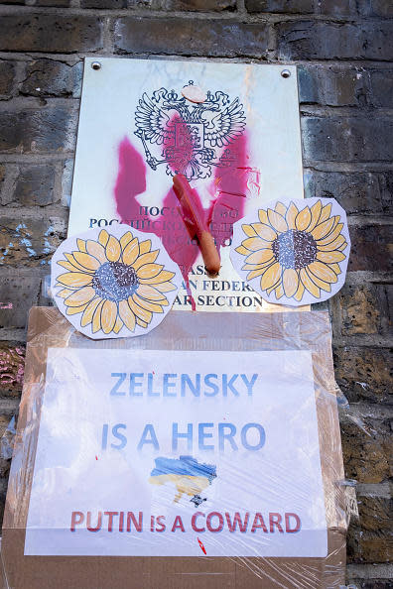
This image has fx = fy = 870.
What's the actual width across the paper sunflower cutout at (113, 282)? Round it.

15 cm.

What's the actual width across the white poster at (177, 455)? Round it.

31 cm.

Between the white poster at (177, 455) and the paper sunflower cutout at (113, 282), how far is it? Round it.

22 cm.

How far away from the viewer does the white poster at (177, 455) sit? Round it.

96 cm.

